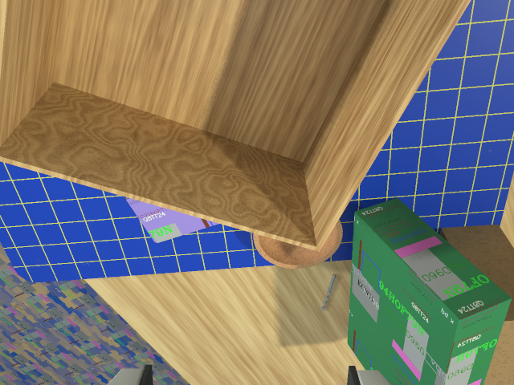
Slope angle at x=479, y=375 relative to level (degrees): 21
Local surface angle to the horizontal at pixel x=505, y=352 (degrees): 0
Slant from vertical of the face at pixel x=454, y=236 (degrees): 0
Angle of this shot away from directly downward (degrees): 35
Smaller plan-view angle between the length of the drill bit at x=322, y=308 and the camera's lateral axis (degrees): 81
